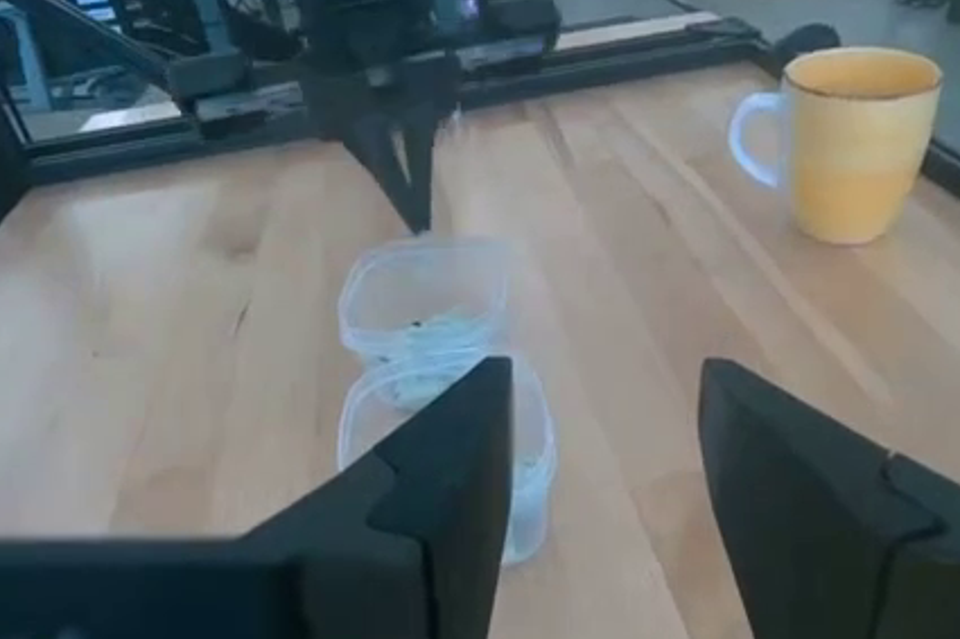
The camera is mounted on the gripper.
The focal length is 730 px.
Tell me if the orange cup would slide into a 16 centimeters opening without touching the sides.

Yes.

